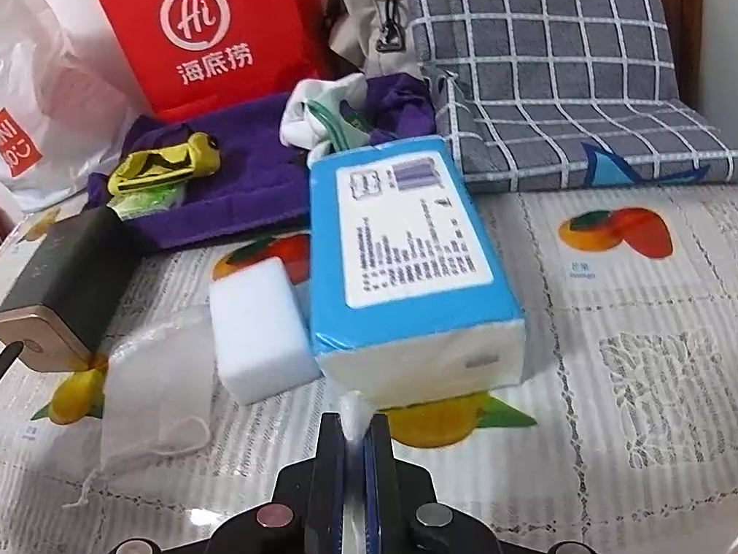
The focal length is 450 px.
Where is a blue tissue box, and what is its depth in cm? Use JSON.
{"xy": [415, 311], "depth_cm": 18.2}
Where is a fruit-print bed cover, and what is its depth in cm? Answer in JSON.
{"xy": [694, 422], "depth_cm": 16.8}
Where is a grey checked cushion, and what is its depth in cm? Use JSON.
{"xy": [536, 17], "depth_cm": 32.9}
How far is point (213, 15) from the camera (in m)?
0.398
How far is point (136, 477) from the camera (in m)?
0.220
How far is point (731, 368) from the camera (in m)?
0.179
